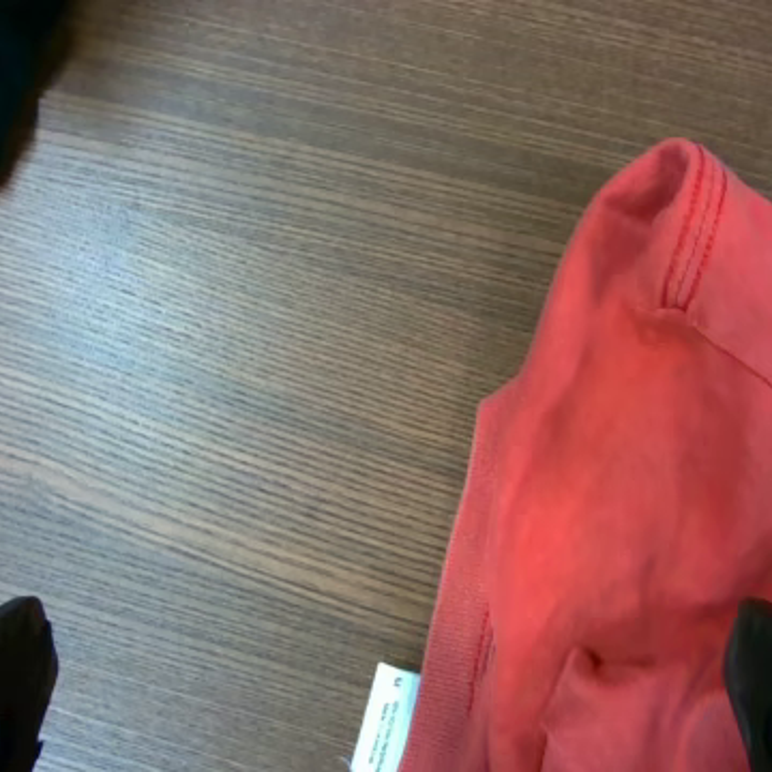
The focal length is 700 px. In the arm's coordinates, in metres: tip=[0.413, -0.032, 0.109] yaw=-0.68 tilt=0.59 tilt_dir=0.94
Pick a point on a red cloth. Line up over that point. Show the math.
Red cloth: at (749, 440)
Spot straight below the gripper: (402, 550)
Offset right in the picture ~ 0.098 m
Offset up in the picture ~ 0.033 m
Picture right, in the arm's axes = (cos(yaw), sin(yaw)) = (cos(-0.68), sin(-0.68)) = (0.778, -0.629)
Picture up, in the arm's axes = (-sin(yaw), cos(yaw)) = (0.629, 0.778)
Move = offset right * picture right + offset up * picture up = 0.098 * (0.778, -0.629) + 0.033 * (0.629, 0.778) = (0.097, -0.036) m
Target = tip + move = (0.413, -0.032) + (0.097, -0.036) = (0.510, -0.068) m
Length of the move = sqrt(0.097**2 + (-0.036)**2) = 0.103 m
Lined up to begin with (within 0.02 m)? 0.103 >= 0.02, so no
